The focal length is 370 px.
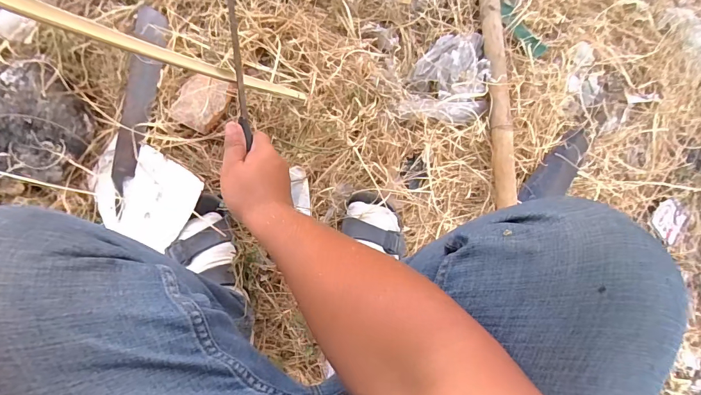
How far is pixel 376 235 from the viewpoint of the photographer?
1.983 ft

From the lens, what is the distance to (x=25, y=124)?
518mm

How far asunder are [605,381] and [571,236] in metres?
0.096

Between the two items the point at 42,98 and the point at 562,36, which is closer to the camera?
the point at 42,98

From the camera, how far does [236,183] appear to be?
0.394 metres

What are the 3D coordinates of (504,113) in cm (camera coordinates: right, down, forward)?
(25.9, -14.0, 62.4)

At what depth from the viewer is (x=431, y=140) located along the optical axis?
621 millimetres

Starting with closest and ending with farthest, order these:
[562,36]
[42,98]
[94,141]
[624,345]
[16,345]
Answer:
[16,345]
[624,345]
[42,98]
[94,141]
[562,36]

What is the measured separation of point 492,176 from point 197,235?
19.35 inches

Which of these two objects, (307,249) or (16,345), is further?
(307,249)

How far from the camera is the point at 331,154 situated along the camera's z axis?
614 mm

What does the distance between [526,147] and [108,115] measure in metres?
0.685

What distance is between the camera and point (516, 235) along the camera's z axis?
0.283 meters

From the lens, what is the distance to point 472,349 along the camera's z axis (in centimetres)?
22.7

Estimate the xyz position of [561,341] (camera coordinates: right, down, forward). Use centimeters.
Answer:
(14.3, 9.7, 25.2)

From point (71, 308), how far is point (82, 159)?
440 mm

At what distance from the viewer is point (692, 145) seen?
684 mm

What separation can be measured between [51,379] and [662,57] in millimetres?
945

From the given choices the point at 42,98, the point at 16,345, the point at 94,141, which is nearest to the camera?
the point at 16,345

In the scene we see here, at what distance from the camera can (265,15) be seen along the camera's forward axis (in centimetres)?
62.0

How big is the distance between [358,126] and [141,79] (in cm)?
35.7

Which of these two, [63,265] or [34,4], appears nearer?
[63,265]

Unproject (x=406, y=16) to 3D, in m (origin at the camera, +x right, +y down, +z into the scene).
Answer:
(0.099, -0.321, 0.658)
